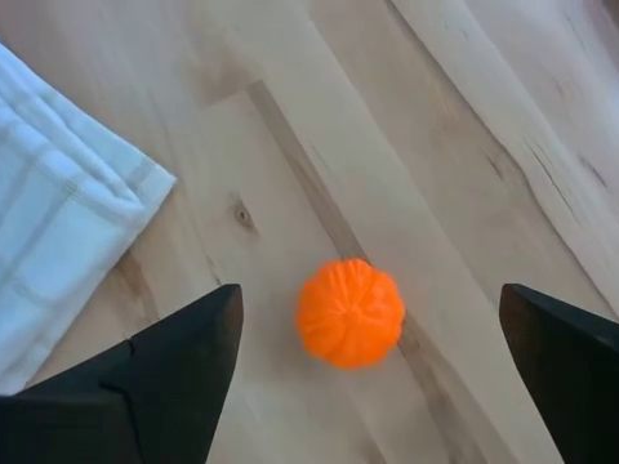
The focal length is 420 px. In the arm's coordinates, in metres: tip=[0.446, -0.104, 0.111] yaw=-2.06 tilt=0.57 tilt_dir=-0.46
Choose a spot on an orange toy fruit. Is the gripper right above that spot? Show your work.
Orange toy fruit: pixel (348, 313)
Going straight down, the gripper lands at: (372, 309)
Offset right in the picture ≈ -0.010 m
Offset up in the picture ≈ -0.002 m
Picture right, in the arm's axes = (cos(yaw), sin(yaw)) = (cos(-2.06), sin(-2.06)) = (-0.470, -0.883)
Picture up, in the arm's axes = (-sin(yaw), cos(yaw)) = (0.883, -0.470)
Move = offset right · picture right + offset up · picture up = -0.010 · (-0.470, -0.883) + (-0.002) · (0.883, -0.470) = (0.003, 0.010) m
New position = tip + move = (0.446, -0.104) + (0.003, 0.010) = (0.449, -0.094) m
Distance to move = √(0.003² + 0.010²) = 0.010 m
Lined up (within 0.02 m)? 0.010 < 0.02, so yes
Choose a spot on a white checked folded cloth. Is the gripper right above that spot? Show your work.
White checked folded cloth: pixel (22, 221)
Going straight down, the gripper lands at: (372, 309)
Offset right in the picture ≈ -0.160 m
Offset up in the picture ≈ 0.039 m
Picture right, in the arm's axes = (cos(yaw), sin(yaw)) = (cos(-2.06), sin(-2.06)) = (-0.470, -0.883)
Picture up, in the arm's axes = (-sin(yaw), cos(yaw)) = (0.883, -0.470)
Move = offset right · picture right + offset up · picture up = -0.160 · (-0.470, -0.883) + 0.039 · (0.883, -0.470) = (0.110, 0.123) m
New position = tip + move = (0.446, -0.104) + (0.110, 0.123) = (0.556, 0.019) m
Distance to move = √(0.110² + 0.123²) = 0.165 m
Lined up (within 0.02 m)? 0.165 ≥ 0.02, so no
